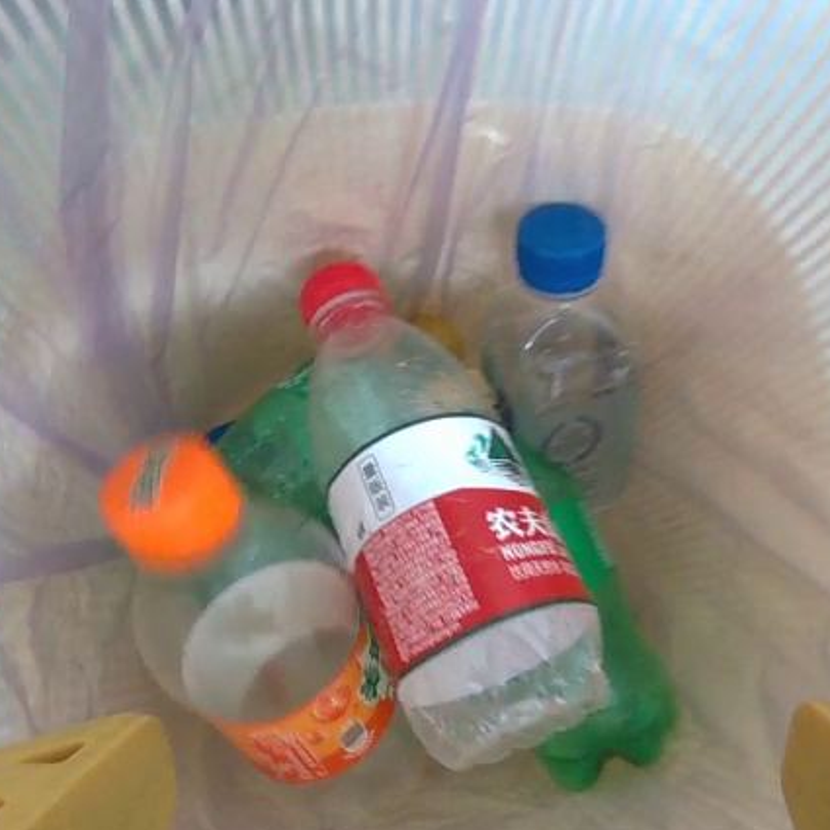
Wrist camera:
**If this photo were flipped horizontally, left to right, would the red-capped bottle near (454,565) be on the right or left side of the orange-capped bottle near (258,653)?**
left

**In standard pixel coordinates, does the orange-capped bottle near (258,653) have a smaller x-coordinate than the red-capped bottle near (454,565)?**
yes

